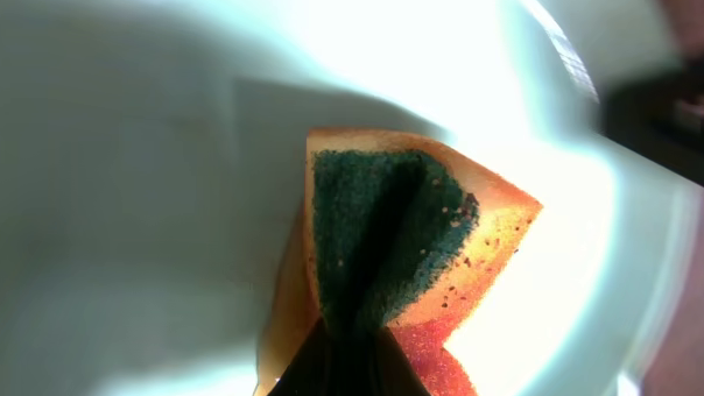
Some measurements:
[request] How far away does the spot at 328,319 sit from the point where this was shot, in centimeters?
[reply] I'd say 8.3 cm.
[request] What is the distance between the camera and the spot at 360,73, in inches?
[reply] 4.1 in.
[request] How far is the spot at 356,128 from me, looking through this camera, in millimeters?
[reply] Depth: 106 mm.
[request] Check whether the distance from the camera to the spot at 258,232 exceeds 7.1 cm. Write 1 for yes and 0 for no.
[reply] 1
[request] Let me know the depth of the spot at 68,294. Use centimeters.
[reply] Close to 9.2 cm.
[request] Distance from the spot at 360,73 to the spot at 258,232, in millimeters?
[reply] ~52 mm
